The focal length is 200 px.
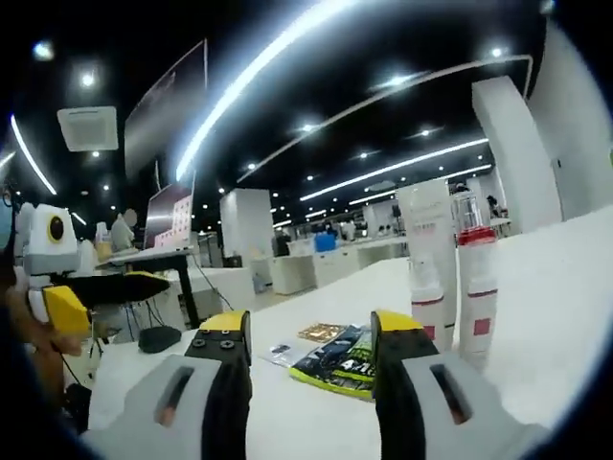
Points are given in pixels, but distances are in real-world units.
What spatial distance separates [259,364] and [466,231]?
11.33 inches

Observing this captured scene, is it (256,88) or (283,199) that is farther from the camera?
(283,199)

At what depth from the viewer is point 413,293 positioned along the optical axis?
148mm

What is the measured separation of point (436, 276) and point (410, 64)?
2.682m

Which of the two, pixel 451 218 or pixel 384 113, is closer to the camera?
pixel 451 218

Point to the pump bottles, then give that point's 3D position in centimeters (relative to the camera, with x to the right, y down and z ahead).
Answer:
(475, 288), at (13.2, 5.1, 11.6)

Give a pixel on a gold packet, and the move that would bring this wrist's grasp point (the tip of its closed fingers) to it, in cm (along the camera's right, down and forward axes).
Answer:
(321, 333), offset (0.7, 12.2, 17.4)

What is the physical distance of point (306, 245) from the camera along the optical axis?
3189mm

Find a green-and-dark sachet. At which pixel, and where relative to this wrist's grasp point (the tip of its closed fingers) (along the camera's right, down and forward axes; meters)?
(340, 364), offset (0.024, 0.106, 0.066)

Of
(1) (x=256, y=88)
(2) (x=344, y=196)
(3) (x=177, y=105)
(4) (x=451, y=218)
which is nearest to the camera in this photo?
(4) (x=451, y=218)

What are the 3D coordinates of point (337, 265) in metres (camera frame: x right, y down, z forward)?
(0.373, 0.554, 2.733)

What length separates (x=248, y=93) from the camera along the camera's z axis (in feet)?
6.836

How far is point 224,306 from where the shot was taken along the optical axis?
1.698 metres

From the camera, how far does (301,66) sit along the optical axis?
1.766m

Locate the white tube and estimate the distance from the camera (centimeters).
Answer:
[427,241], 17.5 centimeters

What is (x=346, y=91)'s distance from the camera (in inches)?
86.78

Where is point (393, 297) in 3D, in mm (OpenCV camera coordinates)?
(190, 165, 417)

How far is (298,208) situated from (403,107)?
341.5 cm

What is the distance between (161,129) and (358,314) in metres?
0.805

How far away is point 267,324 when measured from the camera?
36.9 centimetres

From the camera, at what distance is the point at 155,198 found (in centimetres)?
63.1
